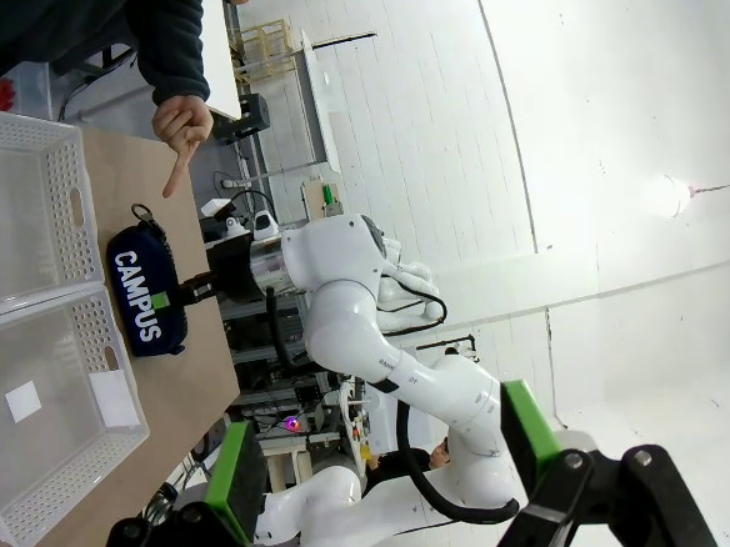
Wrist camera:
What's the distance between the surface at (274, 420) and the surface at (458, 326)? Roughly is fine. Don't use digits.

One hundred eighty-eight centimetres.

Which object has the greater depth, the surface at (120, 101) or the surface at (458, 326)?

The surface at (458, 326).

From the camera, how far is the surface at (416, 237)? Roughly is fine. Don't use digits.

Three hundred eighty-three centimetres.

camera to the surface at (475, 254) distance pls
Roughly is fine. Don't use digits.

Three hundred seventy-seven centimetres.

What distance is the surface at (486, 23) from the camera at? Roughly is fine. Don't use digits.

Three hundred forty-two centimetres.

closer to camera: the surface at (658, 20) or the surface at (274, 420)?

The surface at (274, 420).

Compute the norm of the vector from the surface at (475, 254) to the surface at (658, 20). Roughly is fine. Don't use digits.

Two hundred ninety centimetres.

